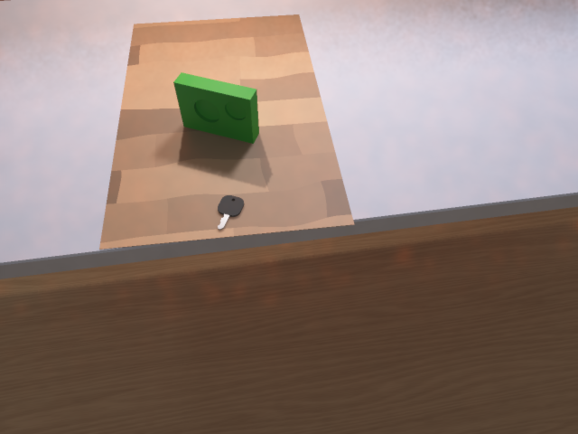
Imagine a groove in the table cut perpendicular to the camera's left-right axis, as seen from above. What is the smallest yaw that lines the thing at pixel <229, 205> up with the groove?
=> about 17°
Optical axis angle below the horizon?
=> about 53°
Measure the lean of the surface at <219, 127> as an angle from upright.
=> about 0°
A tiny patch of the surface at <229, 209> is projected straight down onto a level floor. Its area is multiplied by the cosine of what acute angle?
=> about 0°
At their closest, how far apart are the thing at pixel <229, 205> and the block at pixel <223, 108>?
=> about 3.5 inches
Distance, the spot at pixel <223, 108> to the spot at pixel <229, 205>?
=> about 4.8 inches
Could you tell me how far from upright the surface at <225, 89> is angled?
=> about 89°
